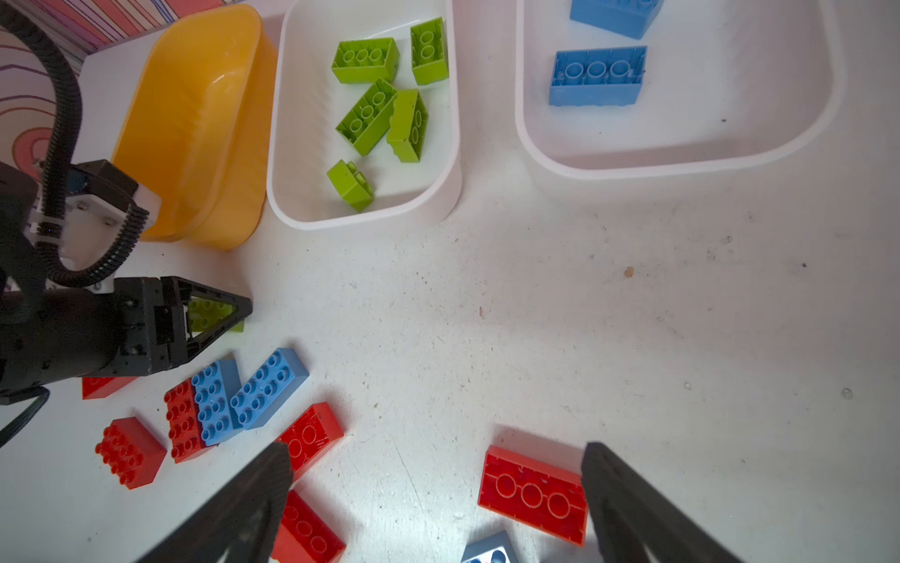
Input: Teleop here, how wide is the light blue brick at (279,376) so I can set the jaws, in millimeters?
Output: 34 millimeters
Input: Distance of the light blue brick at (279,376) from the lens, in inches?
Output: 10.7 inches
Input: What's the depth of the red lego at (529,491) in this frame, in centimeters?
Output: 20.0 centimeters
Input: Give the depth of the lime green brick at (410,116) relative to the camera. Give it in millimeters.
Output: 271 millimeters
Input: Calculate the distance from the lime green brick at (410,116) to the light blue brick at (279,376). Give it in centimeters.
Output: 23.8 centimeters
